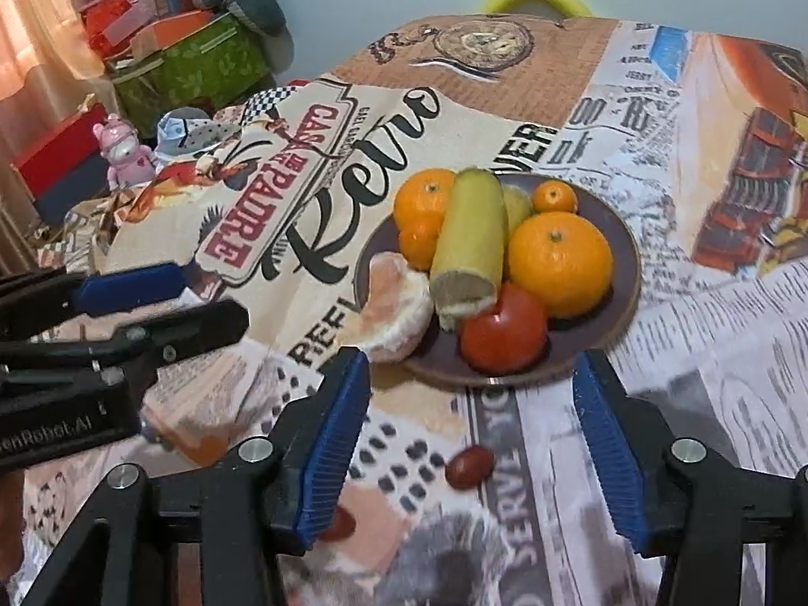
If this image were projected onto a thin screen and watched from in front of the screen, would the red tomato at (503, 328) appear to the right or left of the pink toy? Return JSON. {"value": "right"}
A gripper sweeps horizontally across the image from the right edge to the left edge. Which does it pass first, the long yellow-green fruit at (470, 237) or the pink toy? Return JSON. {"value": "the long yellow-green fruit"}
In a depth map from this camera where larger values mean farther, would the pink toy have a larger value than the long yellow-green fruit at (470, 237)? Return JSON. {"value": "yes"}
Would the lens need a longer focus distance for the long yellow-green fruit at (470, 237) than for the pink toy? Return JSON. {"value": "no"}
